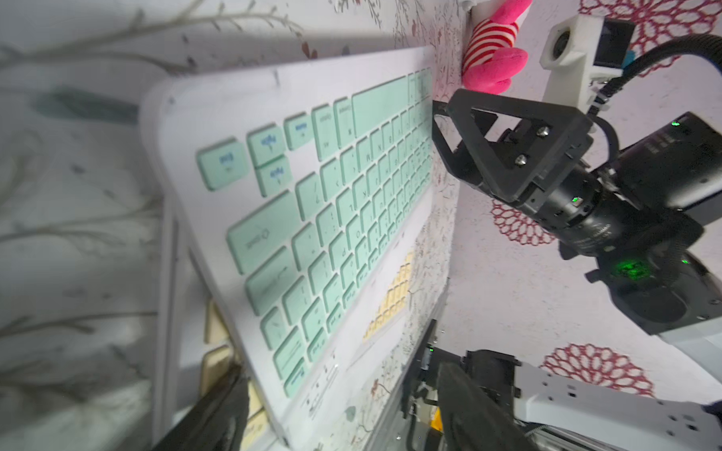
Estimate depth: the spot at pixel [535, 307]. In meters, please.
0.712m
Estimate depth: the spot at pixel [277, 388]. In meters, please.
0.108m
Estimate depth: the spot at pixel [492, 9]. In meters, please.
0.409m
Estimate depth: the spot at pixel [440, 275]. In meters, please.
0.583m
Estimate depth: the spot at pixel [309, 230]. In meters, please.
0.113m
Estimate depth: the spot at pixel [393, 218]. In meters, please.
0.202m
